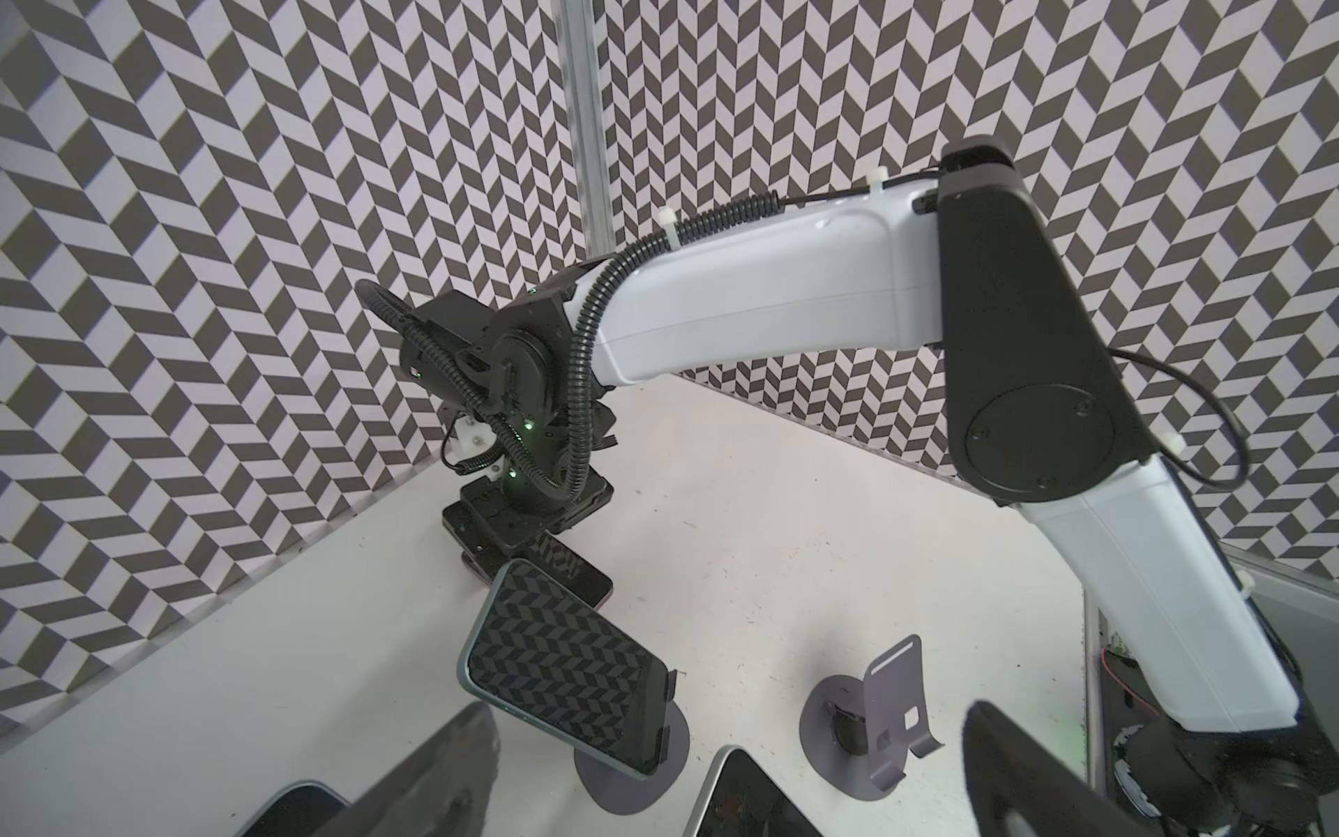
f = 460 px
Question: Tell me how far into the scene the round-based stand @ (625, 794) sits, measured from the camera. [centimeters] Number only.
Answer: 33.7

Question: Teleop here, how wide is the phone stand @ (853, 748) so I can set the jaws, in centimeters? Number only.
Answer: 10.1

Question: How far from the camera would you say the phone stand @ (853, 748) is, in centimeters? Number only.
Answer: 36.2

